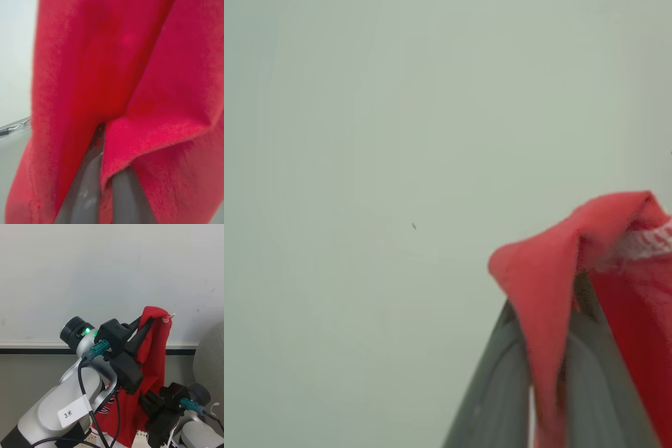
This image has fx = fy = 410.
Between point x=260, y=29 and point x=599, y=4, the more distant from the lens is point x=599, y=4.
Point x=362, y=86 has a depth from the camera of 0.54 m.
The distance separating point x=599, y=4 and point x=553, y=11 is roughly 0.10 m.
Straight-line distance, point x=449, y=106 to point x=636, y=151: 0.39 m.
The vector from point x=362, y=86 to point x=260, y=29 has a length of 0.11 m.
In this image, the depth of point x=553, y=11 is roughly 0.63 m.
Out of point x=449, y=106 and point x=636, y=151, closest to the camera is point x=449, y=106.
The z-distance from the camera to point x=483, y=152 is 0.62 m.
